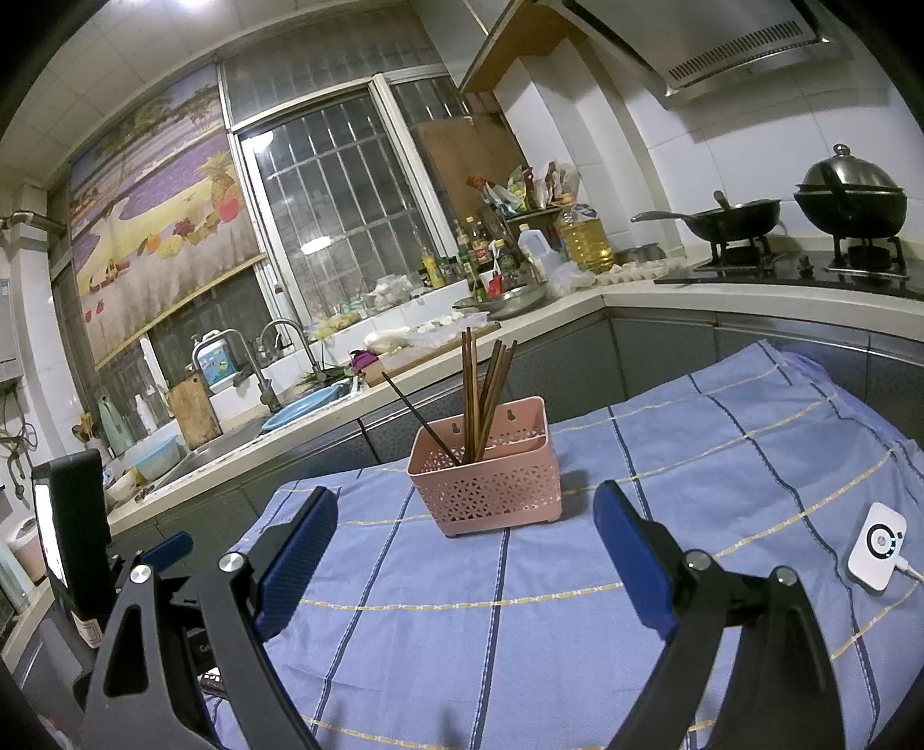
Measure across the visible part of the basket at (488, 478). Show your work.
Real span ≈ 16.0 cm
Edges: (415, 487), (555, 455)
Apparent span = √((555 − 415)² + (487 − 455)²) = 144 px
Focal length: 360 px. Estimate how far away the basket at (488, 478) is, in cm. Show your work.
Distance from the camera = focal length × real span ÷ apparent span = 360 × 16.0 ÷ 144 = 40.0 cm
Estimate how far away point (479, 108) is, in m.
1.328
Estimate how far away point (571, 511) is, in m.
0.388
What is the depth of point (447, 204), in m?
1.385
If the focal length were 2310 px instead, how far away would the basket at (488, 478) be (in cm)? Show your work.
Distance from the camera = focal length × real span ÷ apparent span = 2310 × 16.0 ÷ 144 = 256.7 cm
